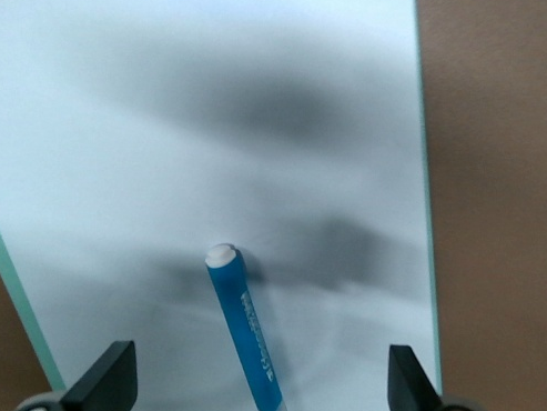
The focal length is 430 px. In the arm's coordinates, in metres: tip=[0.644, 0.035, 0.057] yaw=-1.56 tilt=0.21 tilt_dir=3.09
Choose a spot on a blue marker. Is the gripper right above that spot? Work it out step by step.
Blue marker: at (246, 334)
Going straight down, the gripper lands at: (273, 278)
Gap right in the picture ~ -0.013 m
Gap up in the picture ~ -0.025 m
Picture right, in the arm's axes = (cos(yaw), sin(yaw)) = (cos(-1.56), sin(-1.56)) = (0.011, -1.000)
Picture up, in the arm's axes = (-sin(yaw), cos(yaw)) = (1.000, 0.011)
Move = gap right * picture right + gap up * picture up = -0.013 * (0.011, -1.000) + (-0.025) * (1.000, 0.011) = (-0.025, 0.013) m
Goal = tip + move = (0.644, 0.035) + (-0.025, 0.013) = (0.619, 0.048) m
Length of the move = sqrt((-0.025)**2 + 0.013**2) = 0.028 m
Lined up (within 0.02 m)? 0.028 >= 0.02, so no
